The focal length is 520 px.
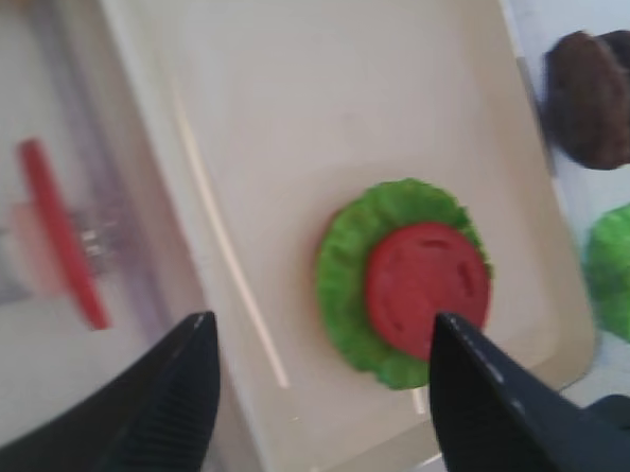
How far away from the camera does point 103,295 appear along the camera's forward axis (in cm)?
26.0

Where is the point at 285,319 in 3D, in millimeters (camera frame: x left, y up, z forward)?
(16, -47, 296)

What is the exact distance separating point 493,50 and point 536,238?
134mm

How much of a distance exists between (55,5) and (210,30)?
0.246ft

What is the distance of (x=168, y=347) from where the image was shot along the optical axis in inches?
3.87

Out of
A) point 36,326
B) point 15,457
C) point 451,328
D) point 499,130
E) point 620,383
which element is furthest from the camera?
point 620,383

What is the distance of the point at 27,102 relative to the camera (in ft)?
0.809

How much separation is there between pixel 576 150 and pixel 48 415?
34.8cm

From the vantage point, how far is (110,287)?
0.260 m

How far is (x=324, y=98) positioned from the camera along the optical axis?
1.007 feet

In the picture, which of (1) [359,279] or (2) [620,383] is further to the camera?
(2) [620,383]

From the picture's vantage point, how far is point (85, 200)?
0.840 feet

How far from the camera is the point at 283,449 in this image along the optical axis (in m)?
0.293

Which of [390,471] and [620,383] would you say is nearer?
[390,471]

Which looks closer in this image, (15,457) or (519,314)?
(15,457)

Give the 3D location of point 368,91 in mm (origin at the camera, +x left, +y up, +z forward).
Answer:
(-33, 89, 318)

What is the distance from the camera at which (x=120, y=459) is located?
0.066 metres

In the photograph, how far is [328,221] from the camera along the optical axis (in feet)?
1.006

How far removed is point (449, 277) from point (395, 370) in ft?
0.202

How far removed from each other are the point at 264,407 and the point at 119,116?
17.1cm

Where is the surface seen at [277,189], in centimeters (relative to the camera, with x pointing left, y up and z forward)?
(2.1, 2.7, 29.5)

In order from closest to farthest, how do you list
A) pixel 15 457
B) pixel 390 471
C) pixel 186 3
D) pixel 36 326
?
pixel 15 457
pixel 36 326
pixel 186 3
pixel 390 471

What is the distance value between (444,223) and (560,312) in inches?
5.15
